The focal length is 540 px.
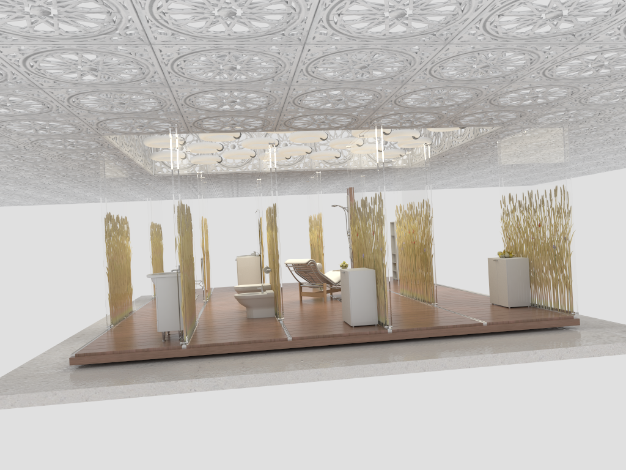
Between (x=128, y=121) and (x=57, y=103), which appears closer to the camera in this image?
(x=57, y=103)

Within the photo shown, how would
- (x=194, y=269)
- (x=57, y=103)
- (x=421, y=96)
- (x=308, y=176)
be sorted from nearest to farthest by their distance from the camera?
(x=57, y=103)
(x=421, y=96)
(x=194, y=269)
(x=308, y=176)

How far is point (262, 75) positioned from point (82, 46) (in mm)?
1663

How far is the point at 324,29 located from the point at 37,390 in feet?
14.2

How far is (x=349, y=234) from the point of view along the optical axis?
13.8 metres

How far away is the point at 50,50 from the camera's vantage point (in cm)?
433

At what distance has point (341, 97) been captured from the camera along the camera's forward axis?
20.8ft

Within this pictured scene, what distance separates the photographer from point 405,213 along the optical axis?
9773 mm

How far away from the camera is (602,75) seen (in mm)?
5911

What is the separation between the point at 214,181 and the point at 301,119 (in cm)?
743

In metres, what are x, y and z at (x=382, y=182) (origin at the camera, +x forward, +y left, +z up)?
(6.81, -0.88, 0.66)

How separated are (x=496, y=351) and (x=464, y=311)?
199 cm

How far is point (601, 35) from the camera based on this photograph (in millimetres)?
4637

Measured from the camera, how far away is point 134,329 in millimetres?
7798

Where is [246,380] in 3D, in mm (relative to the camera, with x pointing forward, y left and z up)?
(5518, 675, -1484)

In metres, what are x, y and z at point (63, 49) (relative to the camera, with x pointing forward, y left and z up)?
(4.33, 1.99, 1.48)

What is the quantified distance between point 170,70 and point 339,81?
1.72 metres

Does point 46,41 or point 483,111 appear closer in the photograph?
point 46,41

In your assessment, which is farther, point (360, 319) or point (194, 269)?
point (194, 269)

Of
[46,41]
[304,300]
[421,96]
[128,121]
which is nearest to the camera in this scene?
[46,41]

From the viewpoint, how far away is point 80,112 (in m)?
6.37

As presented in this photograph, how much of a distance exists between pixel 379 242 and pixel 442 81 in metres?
2.09

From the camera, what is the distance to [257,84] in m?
5.58
